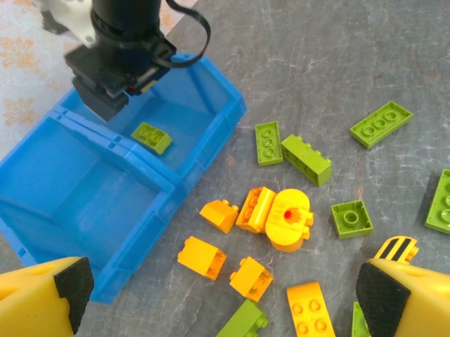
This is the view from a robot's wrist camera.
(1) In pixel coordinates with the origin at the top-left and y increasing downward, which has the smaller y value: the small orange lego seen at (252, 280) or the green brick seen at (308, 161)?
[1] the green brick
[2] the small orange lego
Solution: 1
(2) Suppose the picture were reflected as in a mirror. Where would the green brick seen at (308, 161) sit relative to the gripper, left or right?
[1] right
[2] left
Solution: 2
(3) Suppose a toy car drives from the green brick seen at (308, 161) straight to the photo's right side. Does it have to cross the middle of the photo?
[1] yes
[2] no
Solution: 2
